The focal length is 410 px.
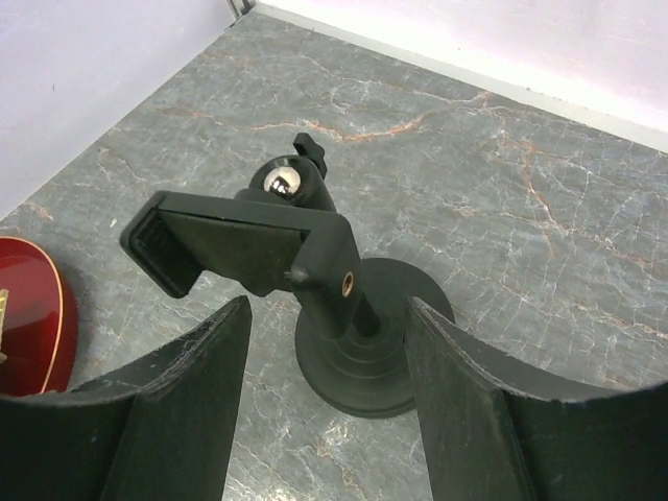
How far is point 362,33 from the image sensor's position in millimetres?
476

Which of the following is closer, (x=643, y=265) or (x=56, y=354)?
(x=643, y=265)

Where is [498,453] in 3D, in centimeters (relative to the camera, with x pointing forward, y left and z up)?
(6.7, -2.8, -3.3)

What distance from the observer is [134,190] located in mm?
443

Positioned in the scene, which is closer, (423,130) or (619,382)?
(619,382)

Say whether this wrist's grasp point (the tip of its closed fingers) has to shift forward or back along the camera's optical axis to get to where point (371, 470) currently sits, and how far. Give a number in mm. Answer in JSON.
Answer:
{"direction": "forward", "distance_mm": 100}

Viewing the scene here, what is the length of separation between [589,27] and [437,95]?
0.416 ft

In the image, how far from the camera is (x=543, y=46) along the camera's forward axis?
1.125ft

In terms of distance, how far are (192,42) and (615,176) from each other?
0.58 metres

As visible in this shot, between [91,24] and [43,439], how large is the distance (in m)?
0.62

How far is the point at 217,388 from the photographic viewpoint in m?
0.11

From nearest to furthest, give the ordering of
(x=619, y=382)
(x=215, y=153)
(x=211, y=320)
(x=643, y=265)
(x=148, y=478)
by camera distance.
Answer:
(x=148, y=478) → (x=211, y=320) → (x=619, y=382) → (x=643, y=265) → (x=215, y=153)

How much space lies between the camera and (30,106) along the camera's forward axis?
508 millimetres

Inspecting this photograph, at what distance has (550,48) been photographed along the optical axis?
0.34 metres

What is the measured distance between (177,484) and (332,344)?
0.20 m

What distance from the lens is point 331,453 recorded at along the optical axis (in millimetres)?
259

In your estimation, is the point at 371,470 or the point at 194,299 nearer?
the point at 371,470

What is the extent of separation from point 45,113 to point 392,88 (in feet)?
1.46

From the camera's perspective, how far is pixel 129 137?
496 millimetres

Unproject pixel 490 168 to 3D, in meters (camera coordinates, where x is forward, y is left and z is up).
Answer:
(0.332, -0.129, 0.068)

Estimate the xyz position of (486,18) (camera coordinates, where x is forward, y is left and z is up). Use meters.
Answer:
(0.362, -0.139, 0.209)

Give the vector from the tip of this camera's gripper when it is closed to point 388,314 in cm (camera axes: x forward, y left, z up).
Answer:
(12.6, -4.0, -2.2)

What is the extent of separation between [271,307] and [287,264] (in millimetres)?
207

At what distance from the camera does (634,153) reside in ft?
1.00

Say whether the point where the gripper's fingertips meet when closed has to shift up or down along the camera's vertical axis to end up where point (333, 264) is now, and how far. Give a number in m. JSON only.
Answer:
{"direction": "up", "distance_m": 0.017}

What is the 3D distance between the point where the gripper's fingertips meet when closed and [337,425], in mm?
151

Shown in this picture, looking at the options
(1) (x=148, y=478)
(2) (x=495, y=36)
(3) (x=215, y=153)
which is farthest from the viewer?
(3) (x=215, y=153)
